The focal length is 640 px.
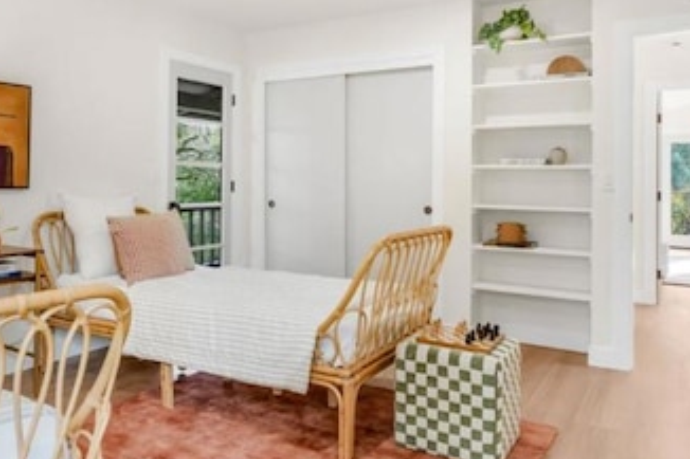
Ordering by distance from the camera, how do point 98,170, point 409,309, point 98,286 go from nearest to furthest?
point 98,286 → point 409,309 → point 98,170

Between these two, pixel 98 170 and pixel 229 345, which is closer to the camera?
pixel 229 345

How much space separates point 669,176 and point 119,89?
34.5 feet

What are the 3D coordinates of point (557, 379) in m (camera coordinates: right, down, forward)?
(1.17, 0.83, 4.01)

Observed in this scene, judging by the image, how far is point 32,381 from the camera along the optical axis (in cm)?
322

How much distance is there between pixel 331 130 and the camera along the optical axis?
201 inches

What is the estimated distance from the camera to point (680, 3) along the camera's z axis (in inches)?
156

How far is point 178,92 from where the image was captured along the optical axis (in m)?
4.57

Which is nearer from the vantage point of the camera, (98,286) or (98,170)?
(98,286)

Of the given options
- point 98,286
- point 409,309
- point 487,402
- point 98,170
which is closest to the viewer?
point 98,286

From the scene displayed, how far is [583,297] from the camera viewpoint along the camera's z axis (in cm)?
447

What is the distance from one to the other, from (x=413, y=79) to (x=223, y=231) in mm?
1889

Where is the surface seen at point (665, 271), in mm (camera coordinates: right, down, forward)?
(3668, 440, 8326)

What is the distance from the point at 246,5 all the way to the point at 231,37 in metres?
0.70

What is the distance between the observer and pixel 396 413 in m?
2.86

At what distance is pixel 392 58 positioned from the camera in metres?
4.80

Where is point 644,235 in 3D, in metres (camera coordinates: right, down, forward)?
(2.72, 0.02, 6.54)

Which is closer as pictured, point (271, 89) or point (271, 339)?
point (271, 339)

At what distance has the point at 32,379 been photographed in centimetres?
325

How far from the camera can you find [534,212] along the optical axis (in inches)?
186

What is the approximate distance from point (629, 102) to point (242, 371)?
287 centimetres

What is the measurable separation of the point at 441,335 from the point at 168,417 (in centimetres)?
131

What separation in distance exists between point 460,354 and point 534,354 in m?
2.03
